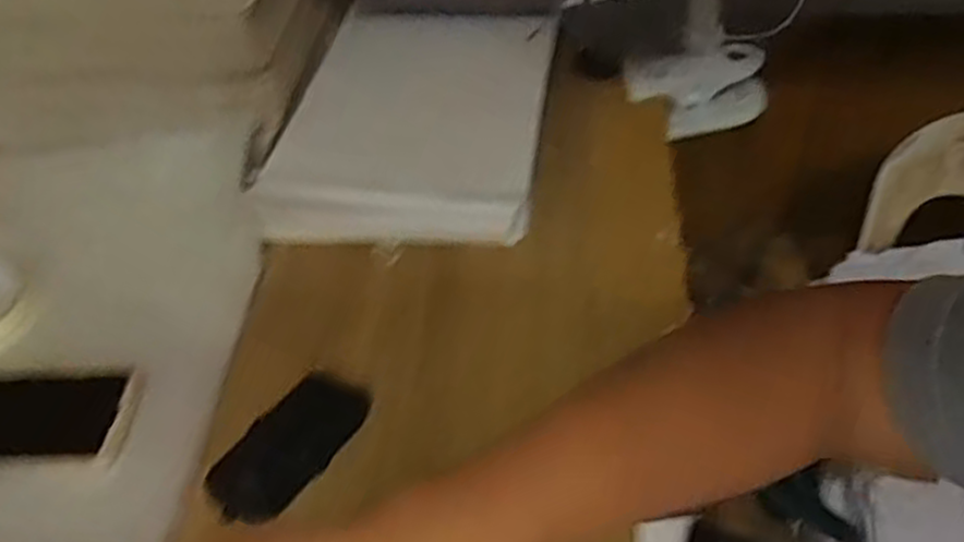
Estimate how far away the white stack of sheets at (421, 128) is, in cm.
71.7
